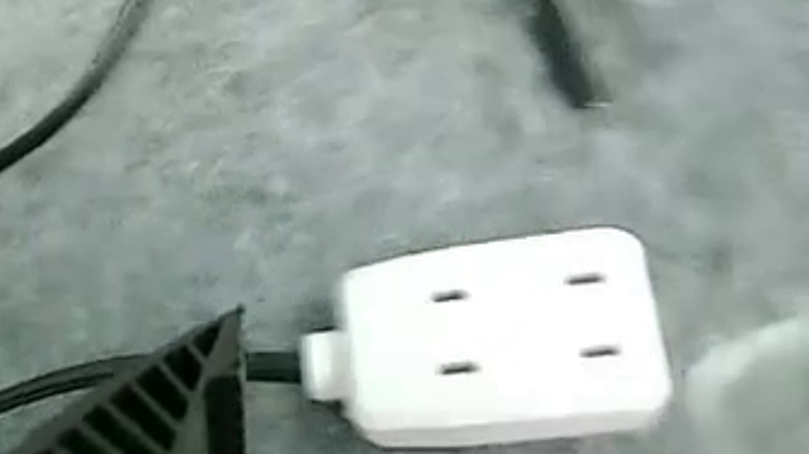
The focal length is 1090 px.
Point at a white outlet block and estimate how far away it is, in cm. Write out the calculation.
Pixel: (501, 339)
Edge pixels: (303, 363), (659, 324)
Span in the image = sqrt((659 - 303)^2 + (363 - 324)^2) = 358 px
Real span ≈ 5.8 cm
Depth = focal length * real span / span in the image = 1090 * 5.8 / 358 = 17.7 cm
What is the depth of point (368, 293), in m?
0.182
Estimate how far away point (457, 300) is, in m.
0.178
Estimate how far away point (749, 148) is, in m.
0.190
